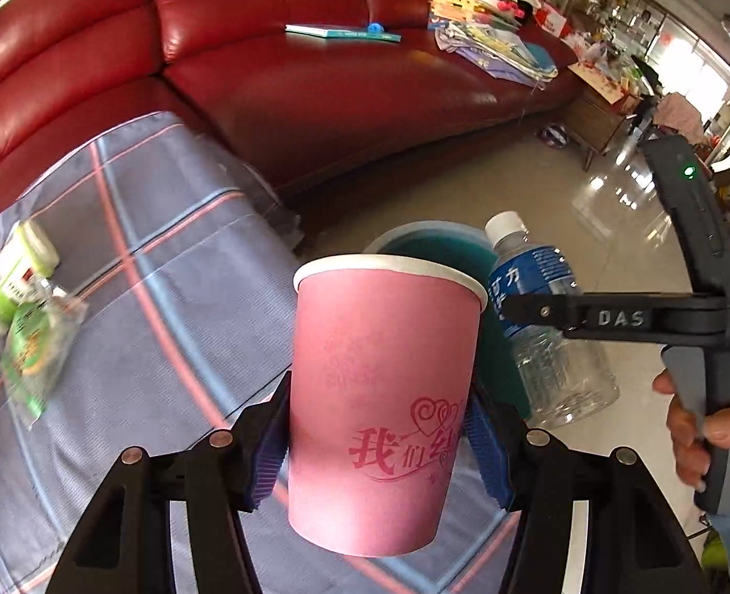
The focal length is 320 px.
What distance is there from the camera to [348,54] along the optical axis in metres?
0.590

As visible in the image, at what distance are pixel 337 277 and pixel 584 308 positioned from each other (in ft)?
0.360

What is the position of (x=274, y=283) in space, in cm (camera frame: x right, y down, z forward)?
(-5.9, -0.9, 20.3)

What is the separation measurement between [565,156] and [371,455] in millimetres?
1970

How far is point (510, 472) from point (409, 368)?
0.038m

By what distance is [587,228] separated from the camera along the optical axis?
3.653ft

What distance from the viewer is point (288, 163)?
1.450 ft

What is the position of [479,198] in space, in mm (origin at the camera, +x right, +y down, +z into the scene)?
(401, -348, 1040)

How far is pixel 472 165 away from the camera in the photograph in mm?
1137

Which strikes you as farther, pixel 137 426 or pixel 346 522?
pixel 137 426

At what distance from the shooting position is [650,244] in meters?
1.226

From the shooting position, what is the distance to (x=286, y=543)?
0.130m

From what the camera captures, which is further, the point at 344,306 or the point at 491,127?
the point at 491,127

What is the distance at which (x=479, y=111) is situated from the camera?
686mm

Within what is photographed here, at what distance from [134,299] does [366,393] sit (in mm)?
192

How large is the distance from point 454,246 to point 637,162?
10.155 ft

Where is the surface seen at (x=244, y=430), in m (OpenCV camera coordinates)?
(-0.033, 0.036, 0.078)

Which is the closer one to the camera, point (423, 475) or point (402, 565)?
point (423, 475)

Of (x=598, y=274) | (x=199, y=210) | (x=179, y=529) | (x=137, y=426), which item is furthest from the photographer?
(x=598, y=274)

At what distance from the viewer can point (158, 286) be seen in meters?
0.189

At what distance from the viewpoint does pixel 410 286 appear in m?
0.081

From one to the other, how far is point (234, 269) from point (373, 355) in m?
0.158

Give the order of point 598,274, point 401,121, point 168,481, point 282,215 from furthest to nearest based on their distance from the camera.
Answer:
point 598,274
point 401,121
point 282,215
point 168,481
